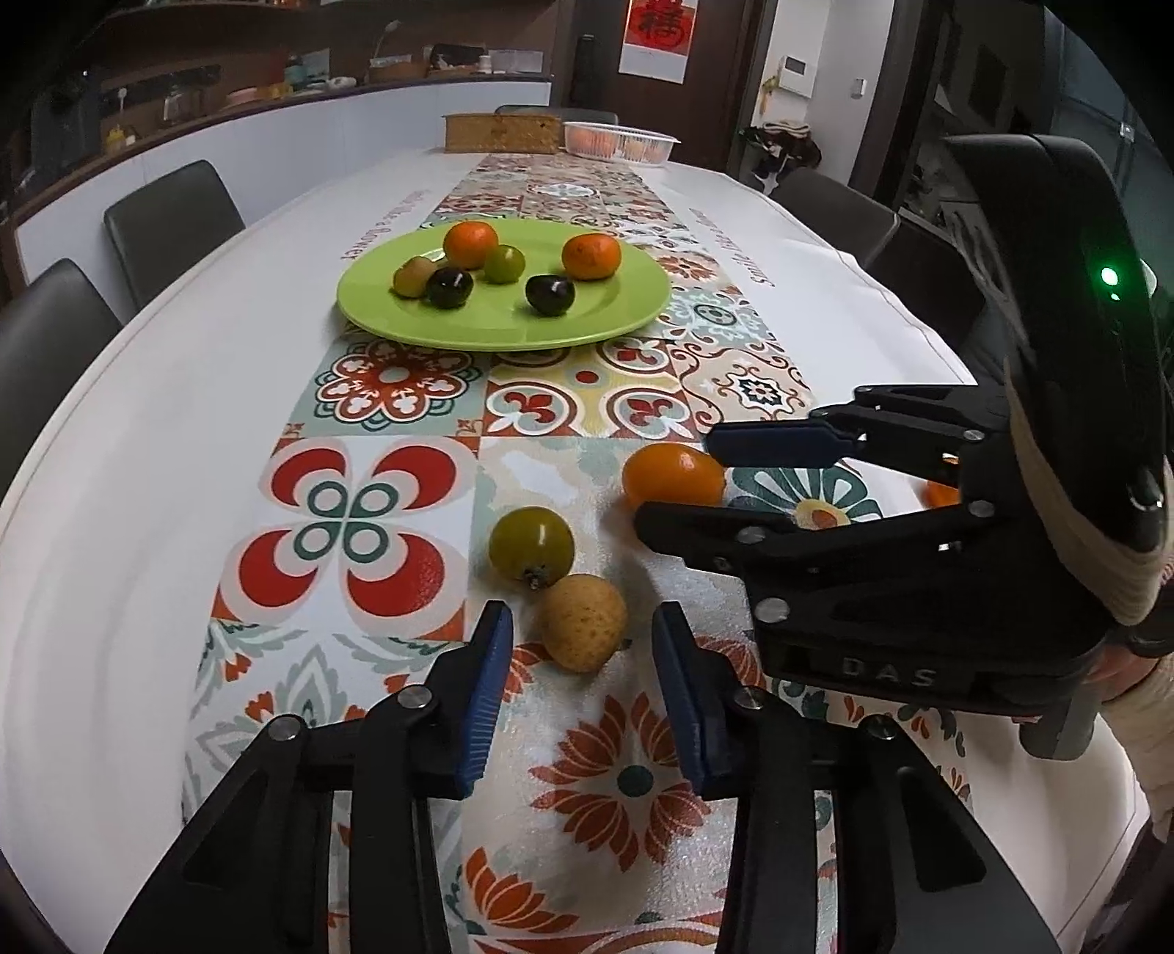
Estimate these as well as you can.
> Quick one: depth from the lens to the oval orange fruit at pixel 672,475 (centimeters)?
15.0
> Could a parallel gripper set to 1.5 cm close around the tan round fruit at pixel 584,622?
no
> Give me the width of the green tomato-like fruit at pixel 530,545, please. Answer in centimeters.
2.7
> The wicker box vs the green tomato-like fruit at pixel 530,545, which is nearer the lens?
green tomato-like fruit
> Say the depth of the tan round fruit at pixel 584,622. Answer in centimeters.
11.8
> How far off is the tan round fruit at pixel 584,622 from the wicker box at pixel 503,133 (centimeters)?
102.0
